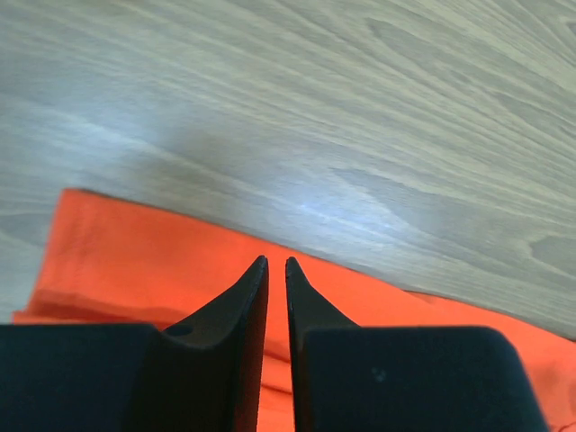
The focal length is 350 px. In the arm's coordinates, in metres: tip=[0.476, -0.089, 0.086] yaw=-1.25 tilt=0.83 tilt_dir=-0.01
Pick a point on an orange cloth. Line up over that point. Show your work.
Orange cloth: at (124, 261)
Where the gripper would land: (244, 241)
Gap right in the image ≈ -0.065 m
Gap up in the image ≈ -0.008 m
Image right, in the arm's axes = (cos(yaw), sin(yaw)) = (cos(-1.25), sin(-1.25)) = (0.315, -0.949)
Image up, in the arm's axes = (-sin(yaw), cos(yaw)) = (0.949, 0.315)
Move = gap right · image right + gap up · image up = -0.065 · (0.315, -0.949) + (-0.008) · (0.949, 0.315) = (-0.028, 0.059) m
Target = tip + move = (0.476, -0.089) + (-0.028, 0.059) = (0.448, -0.030) m
Distance to move = √((-0.028)² + 0.059²) = 0.065 m
Lined up already (within 0.02 m)? 0.065 ≥ 0.02, so no
